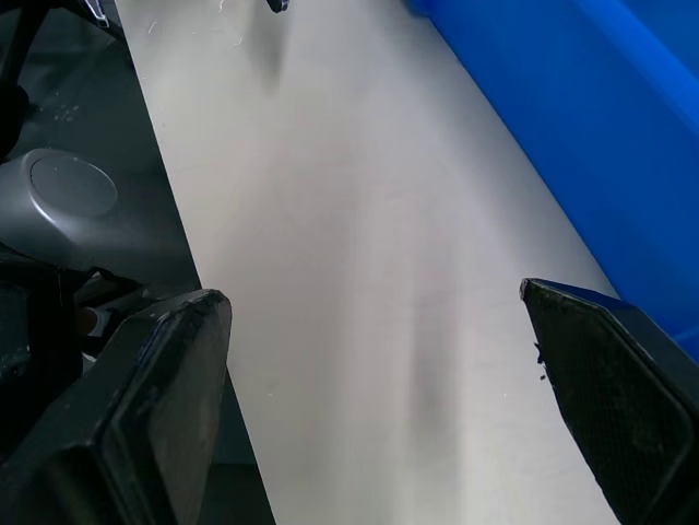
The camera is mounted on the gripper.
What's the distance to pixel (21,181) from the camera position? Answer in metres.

0.302 m

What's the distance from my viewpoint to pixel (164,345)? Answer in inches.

2.5 in

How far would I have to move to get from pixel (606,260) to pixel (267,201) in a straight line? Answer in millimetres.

160 mm

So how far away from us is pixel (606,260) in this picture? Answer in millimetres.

180 mm

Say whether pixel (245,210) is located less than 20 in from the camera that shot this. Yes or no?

Yes

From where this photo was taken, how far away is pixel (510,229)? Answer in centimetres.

20.0 cm

